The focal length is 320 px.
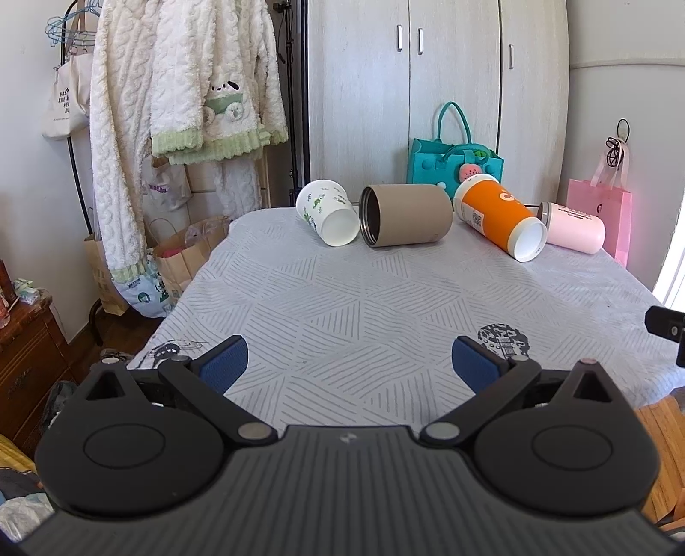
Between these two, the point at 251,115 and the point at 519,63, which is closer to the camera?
the point at 251,115

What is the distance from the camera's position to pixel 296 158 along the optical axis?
117.4 cm

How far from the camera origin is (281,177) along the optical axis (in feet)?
4.272

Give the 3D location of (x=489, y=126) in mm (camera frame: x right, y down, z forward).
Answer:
(514, -502, 991)

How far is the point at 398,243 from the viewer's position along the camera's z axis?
0.378 meters

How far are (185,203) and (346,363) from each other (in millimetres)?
1239

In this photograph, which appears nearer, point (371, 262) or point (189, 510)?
point (189, 510)

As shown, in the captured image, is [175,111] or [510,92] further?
[510,92]

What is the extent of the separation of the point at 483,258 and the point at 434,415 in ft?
0.806

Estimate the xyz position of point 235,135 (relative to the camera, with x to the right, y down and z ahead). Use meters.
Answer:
(-0.266, -0.313, 0.690)

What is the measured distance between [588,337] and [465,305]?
0.133m

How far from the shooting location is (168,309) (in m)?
1.052

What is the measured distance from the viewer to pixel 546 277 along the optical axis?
32.8 centimetres

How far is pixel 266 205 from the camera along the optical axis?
121.6cm

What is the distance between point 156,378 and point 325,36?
1.073 meters

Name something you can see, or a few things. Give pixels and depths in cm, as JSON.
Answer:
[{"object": "teal bag", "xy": [456, 164], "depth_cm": 85.7}, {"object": "brown tumbler", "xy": [406, 214], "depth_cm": 35.6}, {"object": "pink tumbler", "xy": [572, 227], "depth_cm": 37.6}, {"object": "orange paper cup", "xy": [498, 217], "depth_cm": 37.2}, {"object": "grey patterned cloth", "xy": [364, 308], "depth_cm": 28.2}, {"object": "white printed paper cup", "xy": [327, 212], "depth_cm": 37.0}]

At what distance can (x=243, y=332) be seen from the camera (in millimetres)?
250

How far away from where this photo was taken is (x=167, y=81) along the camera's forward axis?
1.660 feet
